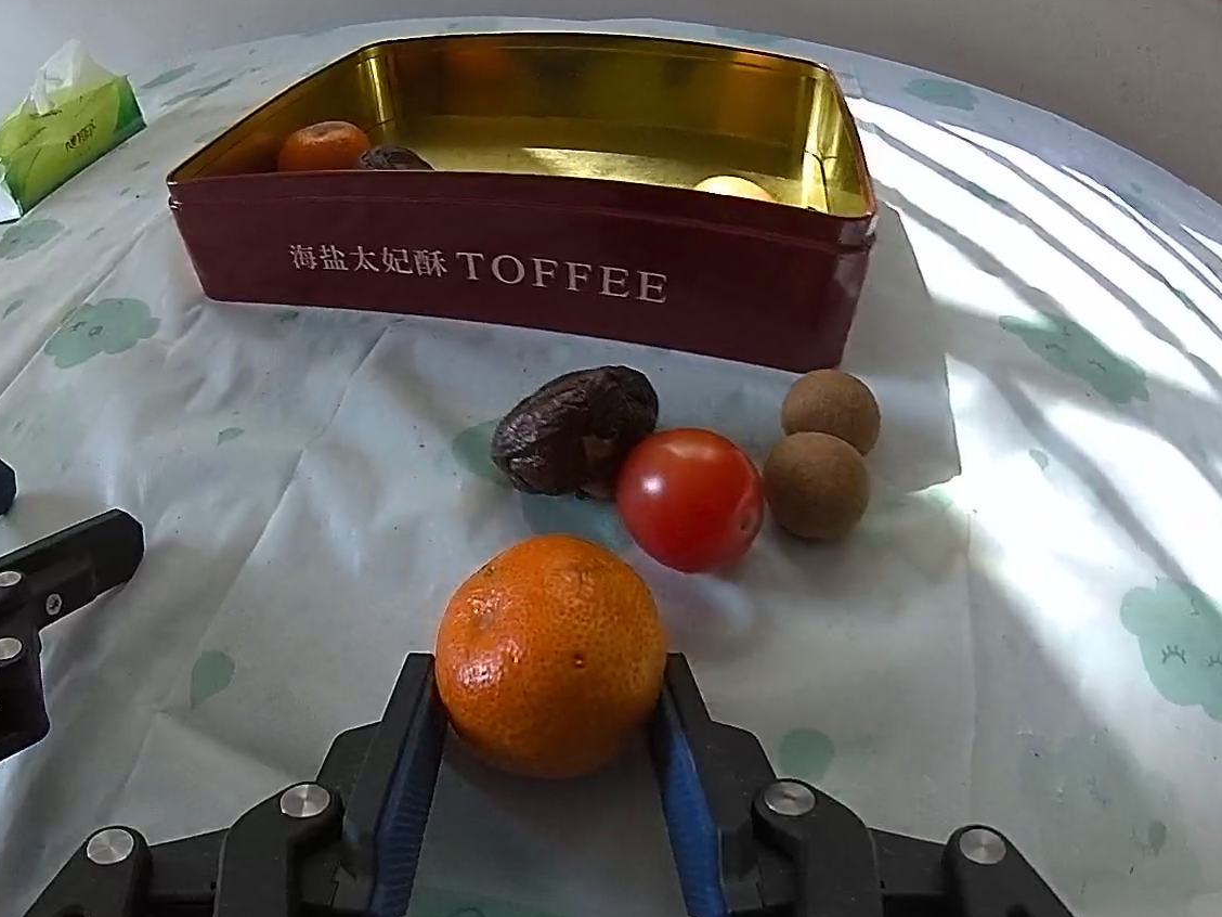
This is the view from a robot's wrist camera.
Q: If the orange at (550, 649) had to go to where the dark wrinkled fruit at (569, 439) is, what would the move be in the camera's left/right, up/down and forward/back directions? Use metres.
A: right by 0.004 m / up by 0.034 m / forward by 0.037 m
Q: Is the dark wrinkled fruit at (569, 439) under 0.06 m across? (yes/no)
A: yes
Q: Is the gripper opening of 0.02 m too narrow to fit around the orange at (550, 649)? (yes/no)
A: yes
